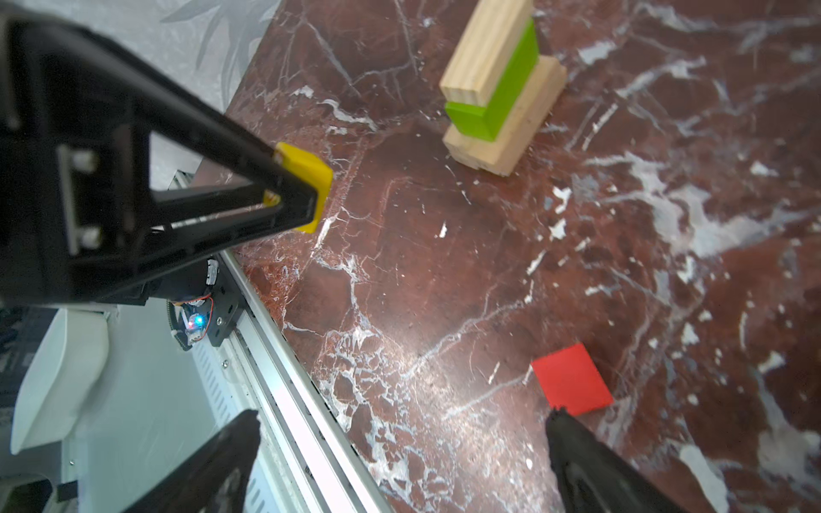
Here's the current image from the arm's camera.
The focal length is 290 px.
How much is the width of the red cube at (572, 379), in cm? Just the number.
3.1
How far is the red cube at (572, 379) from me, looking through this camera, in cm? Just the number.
16.0
